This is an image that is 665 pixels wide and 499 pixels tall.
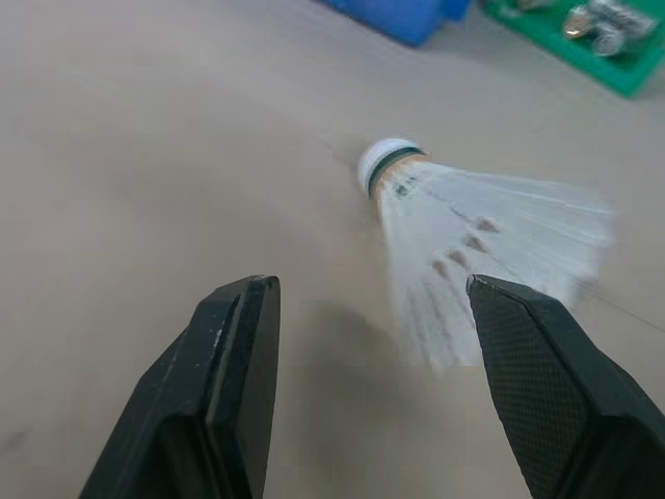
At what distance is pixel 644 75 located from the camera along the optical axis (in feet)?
0.974

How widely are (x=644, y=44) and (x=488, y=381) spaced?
1.079ft

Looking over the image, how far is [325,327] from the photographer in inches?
4.89

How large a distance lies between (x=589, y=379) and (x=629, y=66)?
0.326m

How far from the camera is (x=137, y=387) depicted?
0.061 meters

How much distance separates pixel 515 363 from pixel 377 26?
24.7 centimetres

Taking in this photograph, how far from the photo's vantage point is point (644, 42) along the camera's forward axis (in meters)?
0.292

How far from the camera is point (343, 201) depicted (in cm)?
16.3

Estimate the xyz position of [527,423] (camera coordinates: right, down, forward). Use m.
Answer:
(0.035, 0.031, 0.072)

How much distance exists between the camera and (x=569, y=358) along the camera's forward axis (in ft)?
0.208

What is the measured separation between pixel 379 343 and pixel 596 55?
0.305 m

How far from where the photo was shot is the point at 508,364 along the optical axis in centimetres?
8.0

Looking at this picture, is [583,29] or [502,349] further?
[583,29]

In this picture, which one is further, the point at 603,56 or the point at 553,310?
the point at 603,56

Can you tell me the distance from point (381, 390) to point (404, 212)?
6.7cm

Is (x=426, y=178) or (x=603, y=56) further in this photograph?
(x=603, y=56)

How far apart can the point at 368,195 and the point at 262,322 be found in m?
0.100

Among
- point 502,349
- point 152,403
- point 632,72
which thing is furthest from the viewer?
point 632,72

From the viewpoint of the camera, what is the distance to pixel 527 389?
0.072 m

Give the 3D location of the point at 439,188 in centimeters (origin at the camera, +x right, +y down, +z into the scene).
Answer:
(3.9, -2.2, 15.2)

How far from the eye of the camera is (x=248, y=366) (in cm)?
6.5

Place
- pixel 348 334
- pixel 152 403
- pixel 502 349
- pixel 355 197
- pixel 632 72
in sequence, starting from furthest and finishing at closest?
pixel 632 72, pixel 355 197, pixel 348 334, pixel 502 349, pixel 152 403

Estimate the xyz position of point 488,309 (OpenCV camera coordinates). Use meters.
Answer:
(0.034, 0.013, 0.091)
